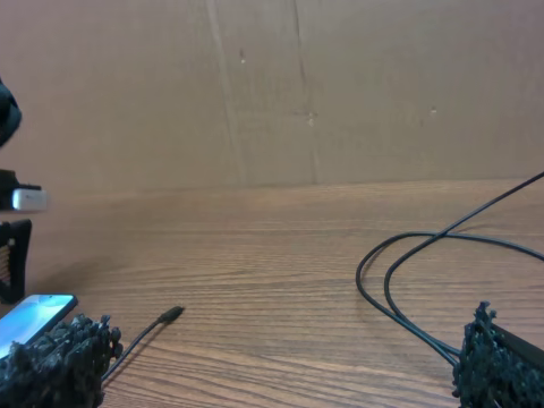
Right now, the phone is 44.7 cm from the gripper tips.
